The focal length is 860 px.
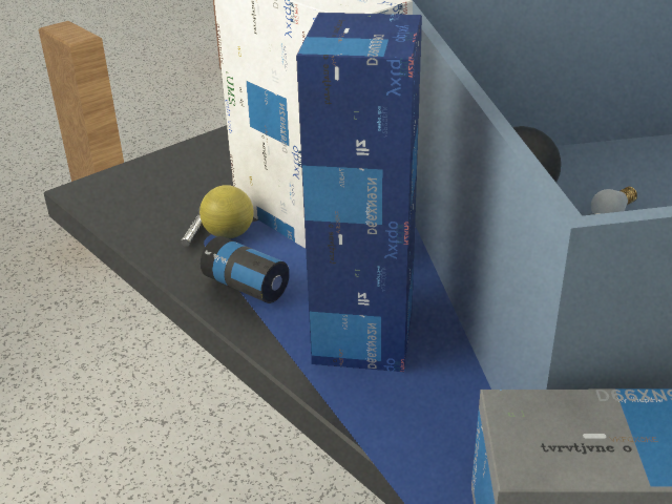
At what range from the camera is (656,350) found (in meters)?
0.46

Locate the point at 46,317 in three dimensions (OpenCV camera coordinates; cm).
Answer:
(-63.5, 14.4, 188.6)

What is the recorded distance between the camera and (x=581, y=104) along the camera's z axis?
0.82m

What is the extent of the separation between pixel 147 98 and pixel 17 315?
1179mm

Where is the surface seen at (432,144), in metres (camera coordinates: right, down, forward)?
(0.072, -0.080, 0.641)

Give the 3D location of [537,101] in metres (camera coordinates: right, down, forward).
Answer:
(0.188, -0.141, 0.806)

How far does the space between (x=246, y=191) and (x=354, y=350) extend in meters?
0.22

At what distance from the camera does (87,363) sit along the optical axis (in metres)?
1.75

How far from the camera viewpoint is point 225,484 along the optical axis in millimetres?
1483

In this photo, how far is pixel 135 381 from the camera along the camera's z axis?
5.600 ft

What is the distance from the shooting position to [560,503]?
1.299 ft

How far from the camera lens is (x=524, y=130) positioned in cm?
71.6

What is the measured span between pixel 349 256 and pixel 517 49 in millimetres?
345

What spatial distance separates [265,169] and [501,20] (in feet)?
0.82

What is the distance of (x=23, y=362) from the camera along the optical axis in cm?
176.2

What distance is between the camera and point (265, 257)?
0.63 m
